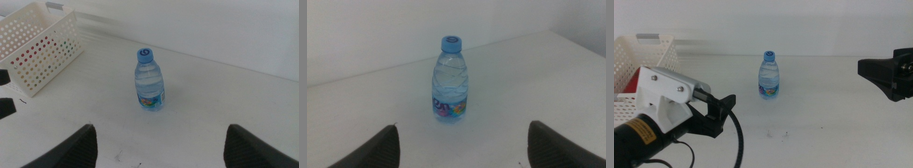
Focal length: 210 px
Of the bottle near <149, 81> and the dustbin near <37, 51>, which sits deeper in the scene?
dustbin
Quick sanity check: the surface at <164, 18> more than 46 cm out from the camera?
Yes
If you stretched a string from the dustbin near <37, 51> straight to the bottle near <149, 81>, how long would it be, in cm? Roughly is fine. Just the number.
31
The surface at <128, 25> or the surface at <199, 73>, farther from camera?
surface at <128, 25>
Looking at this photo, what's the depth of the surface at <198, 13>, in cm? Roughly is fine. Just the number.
55
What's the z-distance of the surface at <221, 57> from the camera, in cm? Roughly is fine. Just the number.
61
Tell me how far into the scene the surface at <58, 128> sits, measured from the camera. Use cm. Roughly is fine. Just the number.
50
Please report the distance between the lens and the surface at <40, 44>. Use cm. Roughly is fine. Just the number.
54
